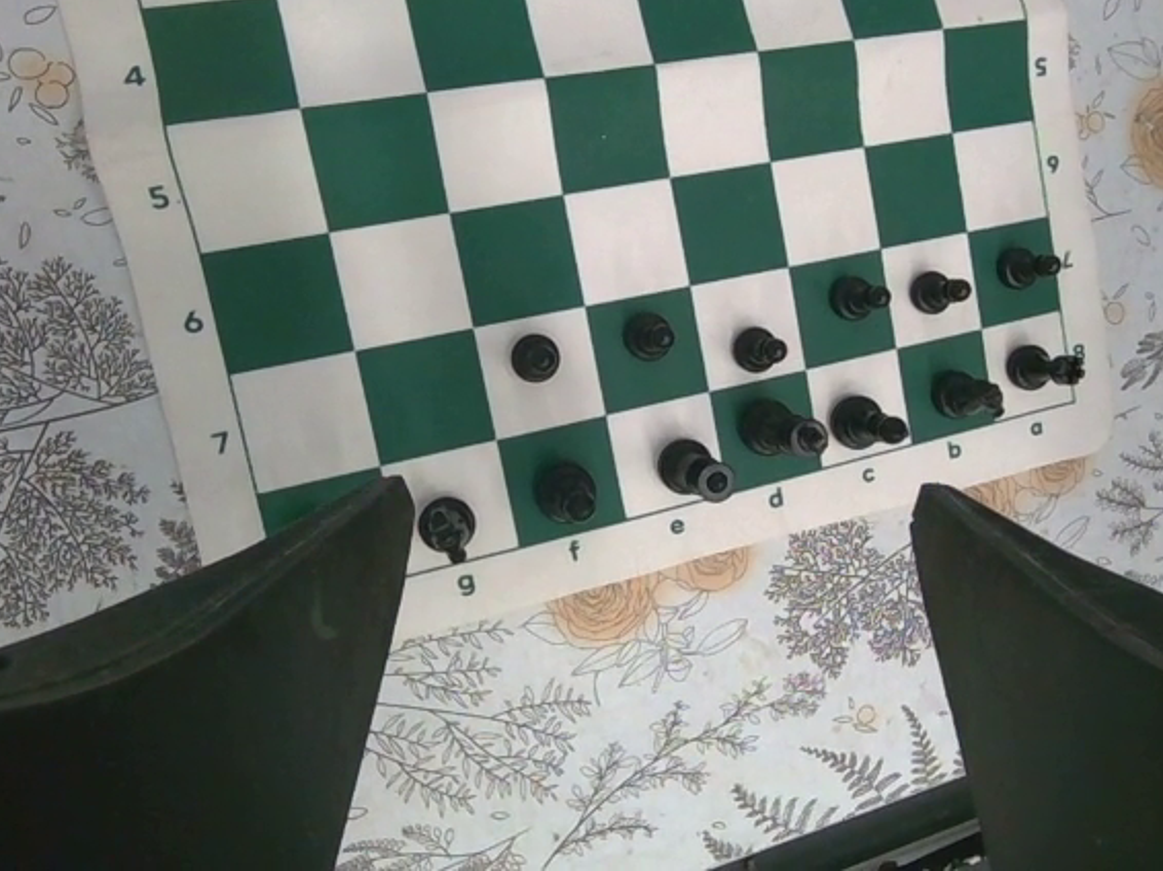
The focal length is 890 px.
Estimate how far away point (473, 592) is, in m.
0.29
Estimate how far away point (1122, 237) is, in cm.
35.4
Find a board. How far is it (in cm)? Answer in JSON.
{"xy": [496, 111], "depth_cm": 28.1}
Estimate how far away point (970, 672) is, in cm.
12.1
